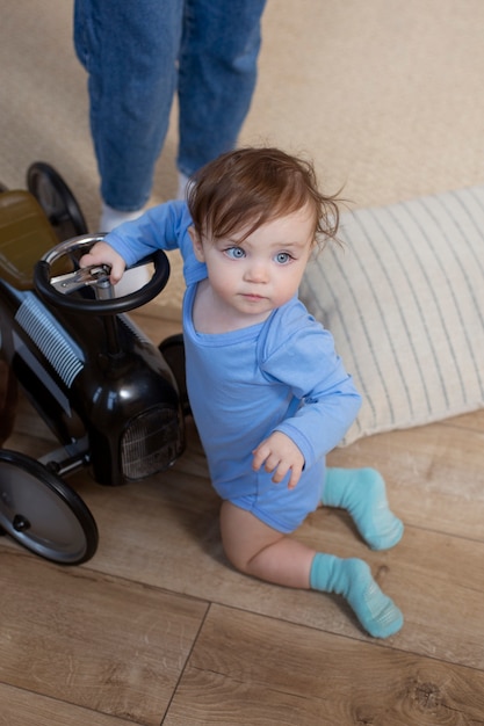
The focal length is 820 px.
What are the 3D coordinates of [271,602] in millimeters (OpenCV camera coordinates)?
(33, 271, 933)

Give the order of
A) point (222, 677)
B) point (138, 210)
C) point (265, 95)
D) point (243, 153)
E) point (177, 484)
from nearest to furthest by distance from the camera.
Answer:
point (243, 153) → point (222, 677) → point (177, 484) → point (138, 210) → point (265, 95)

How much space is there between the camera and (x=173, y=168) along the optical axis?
61.9 inches

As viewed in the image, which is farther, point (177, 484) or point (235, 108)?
point (235, 108)

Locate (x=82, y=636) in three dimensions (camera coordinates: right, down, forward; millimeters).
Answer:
(-173, 298, 898)

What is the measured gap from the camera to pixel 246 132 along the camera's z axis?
1.66 m

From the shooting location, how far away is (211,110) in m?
1.30

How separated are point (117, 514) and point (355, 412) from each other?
0.38 m

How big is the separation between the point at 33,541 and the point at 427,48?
1534 millimetres

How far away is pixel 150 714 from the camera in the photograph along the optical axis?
2.74 feet

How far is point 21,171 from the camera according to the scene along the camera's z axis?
1.52 m

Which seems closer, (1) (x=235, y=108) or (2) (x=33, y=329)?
(2) (x=33, y=329)

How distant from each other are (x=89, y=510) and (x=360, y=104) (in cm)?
118

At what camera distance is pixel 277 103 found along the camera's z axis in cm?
175

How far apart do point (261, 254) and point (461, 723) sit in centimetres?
52

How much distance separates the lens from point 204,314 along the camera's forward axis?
799mm

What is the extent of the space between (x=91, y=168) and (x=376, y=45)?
2.67ft

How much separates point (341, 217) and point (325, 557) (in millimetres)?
503

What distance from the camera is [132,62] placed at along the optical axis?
3.56 ft

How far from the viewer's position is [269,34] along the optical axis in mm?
1937

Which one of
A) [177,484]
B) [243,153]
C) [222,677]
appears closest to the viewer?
[243,153]

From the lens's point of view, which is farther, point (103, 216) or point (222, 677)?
point (103, 216)

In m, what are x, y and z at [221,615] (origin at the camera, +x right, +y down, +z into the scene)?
(-0.02, 0.28, 0.92)
